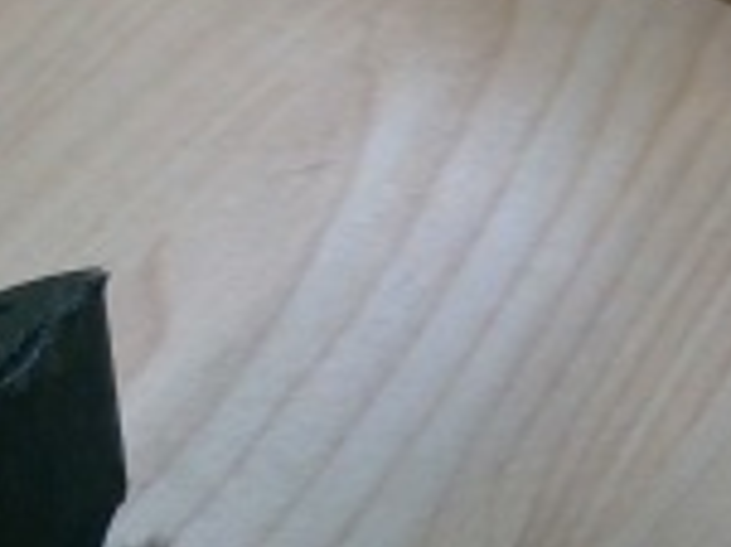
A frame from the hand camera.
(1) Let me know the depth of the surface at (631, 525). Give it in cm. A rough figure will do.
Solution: 14
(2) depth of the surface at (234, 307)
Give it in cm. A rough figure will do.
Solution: 17
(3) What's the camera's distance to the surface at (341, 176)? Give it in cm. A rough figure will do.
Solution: 17
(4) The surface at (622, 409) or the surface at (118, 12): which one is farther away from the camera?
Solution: surface at (118, 12)
